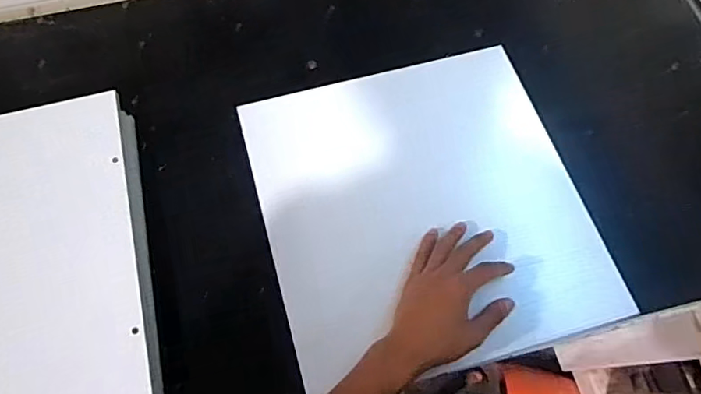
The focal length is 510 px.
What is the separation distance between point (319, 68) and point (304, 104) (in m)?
0.064

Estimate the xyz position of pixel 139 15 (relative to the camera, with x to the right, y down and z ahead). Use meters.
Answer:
(-0.299, -0.259, 0.692)

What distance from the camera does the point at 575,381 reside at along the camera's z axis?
53.15 inches

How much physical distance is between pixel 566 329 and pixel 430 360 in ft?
0.589

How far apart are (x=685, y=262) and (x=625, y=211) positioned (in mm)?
82

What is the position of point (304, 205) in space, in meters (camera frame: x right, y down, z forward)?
(-0.058, 0.010, 0.630)

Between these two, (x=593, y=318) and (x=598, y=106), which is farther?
(x=598, y=106)

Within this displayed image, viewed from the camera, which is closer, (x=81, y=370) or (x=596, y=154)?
(x=596, y=154)

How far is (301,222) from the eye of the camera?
2.042ft

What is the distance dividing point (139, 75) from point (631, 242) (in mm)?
653

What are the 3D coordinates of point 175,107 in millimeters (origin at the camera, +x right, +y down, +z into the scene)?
(-234, -121, 661)

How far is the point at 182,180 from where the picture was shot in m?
0.627

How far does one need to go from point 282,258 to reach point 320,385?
0.144 m

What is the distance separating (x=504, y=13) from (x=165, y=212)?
1.822 feet

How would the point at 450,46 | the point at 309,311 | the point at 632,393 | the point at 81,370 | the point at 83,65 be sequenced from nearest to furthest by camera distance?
the point at 309,311, the point at 83,65, the point at 450,46, the point at 632,393, the point at 81,370

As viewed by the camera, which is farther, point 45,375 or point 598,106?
point 45,375

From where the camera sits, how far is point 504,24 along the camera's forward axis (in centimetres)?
74.8

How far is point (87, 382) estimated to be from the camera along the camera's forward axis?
160.2cm

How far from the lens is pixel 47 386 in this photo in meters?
1.471

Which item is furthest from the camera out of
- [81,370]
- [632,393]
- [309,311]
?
[81,370]

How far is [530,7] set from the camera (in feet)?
2.483

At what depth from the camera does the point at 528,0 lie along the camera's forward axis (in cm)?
76.3

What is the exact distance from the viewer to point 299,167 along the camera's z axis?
0.645 metres
